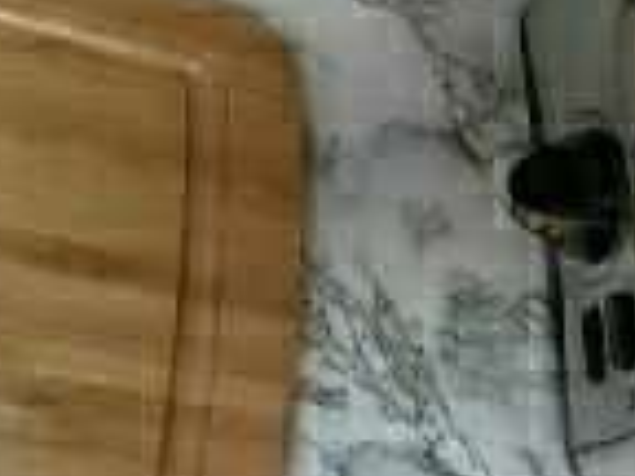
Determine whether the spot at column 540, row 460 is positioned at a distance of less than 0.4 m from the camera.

Yes.

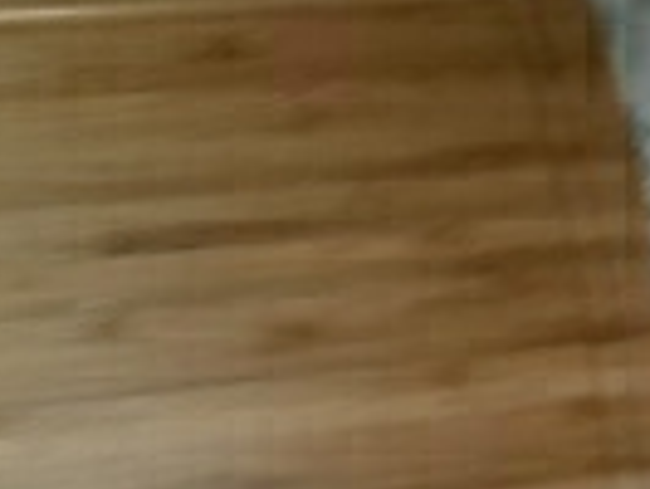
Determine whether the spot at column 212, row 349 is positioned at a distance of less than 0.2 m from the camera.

No.

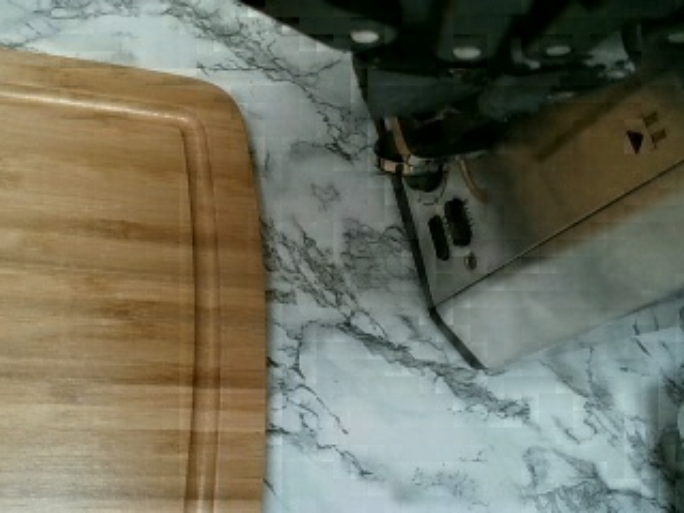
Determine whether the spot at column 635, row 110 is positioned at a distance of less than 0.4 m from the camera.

Yes.

